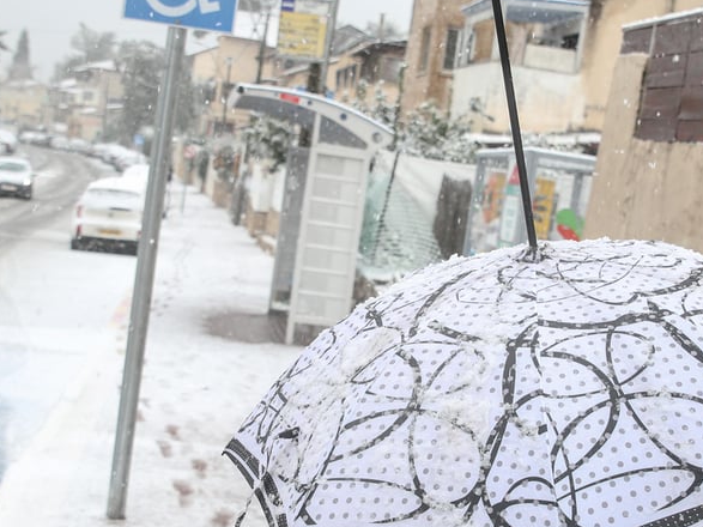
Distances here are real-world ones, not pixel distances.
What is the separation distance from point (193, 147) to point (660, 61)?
3925 centimetres

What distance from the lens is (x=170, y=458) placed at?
23.5ft

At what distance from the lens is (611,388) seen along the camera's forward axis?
1.73m

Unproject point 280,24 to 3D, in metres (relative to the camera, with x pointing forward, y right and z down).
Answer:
(15.00, -0.95, -3.26)

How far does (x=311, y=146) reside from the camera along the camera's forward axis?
1292 cm

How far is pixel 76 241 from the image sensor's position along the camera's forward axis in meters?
24.0

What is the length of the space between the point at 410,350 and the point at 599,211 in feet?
18.3

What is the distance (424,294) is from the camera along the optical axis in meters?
2.14

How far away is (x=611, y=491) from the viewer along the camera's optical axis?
1640mm

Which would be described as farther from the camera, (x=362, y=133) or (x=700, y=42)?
(x=362, y=133)

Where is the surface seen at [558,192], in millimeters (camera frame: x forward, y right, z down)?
(10168, 1959, -674)

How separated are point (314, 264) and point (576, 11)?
510 inches

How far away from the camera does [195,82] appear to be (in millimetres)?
70009

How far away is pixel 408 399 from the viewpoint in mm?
1845

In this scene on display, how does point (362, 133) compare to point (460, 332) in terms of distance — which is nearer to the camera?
point (460, 332)

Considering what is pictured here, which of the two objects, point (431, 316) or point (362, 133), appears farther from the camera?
point (362, 133)

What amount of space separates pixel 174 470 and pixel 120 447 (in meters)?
1.25

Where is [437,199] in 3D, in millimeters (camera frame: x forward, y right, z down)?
(17442, 1394, -1030)

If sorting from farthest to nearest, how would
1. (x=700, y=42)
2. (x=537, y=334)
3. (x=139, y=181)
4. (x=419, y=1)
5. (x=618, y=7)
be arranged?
(x=419, y=1)
(x=139, y=181)
(x=618, y=7)
(x=700, y=42)
(x=537, y=334)

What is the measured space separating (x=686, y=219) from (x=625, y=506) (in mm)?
4452

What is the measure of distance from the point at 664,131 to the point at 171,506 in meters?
3.55

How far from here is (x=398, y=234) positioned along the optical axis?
16487mm

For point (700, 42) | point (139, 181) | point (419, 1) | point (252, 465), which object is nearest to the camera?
point (252, 465)
